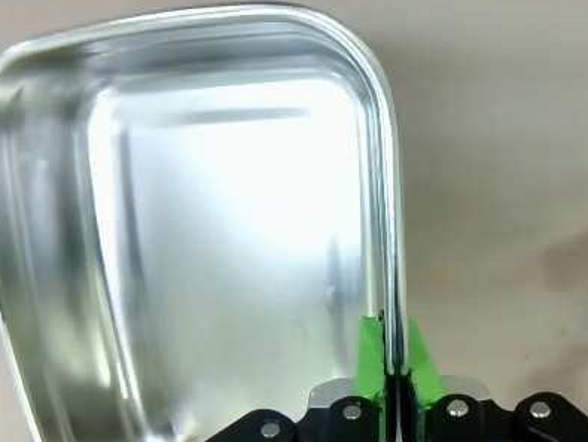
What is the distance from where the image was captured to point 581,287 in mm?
267

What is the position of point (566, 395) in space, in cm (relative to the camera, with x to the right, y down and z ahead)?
(15.8, 10.7, 28.0)

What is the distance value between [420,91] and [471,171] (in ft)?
0.161

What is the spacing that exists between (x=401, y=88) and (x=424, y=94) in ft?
0.041

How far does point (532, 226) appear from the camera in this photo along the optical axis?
26.6cm

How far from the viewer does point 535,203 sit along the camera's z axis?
26.3 centimetres

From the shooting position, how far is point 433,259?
28.0 centimetres

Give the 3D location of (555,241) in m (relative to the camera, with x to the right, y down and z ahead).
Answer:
(0.139, 0.013, 0.265)

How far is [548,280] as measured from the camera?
27.0cm

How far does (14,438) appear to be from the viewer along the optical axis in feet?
1.216

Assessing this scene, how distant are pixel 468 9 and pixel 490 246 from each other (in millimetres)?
125

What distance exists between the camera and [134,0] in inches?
11.03

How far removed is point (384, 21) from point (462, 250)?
12.7 centimetres

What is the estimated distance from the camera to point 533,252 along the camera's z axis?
0.879 ft

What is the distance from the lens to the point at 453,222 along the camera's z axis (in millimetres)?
273

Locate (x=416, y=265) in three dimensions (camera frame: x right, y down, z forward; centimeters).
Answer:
(6.5, 2.4, 28.2)

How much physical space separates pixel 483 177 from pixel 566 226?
54 millimetres

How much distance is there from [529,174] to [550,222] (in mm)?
29
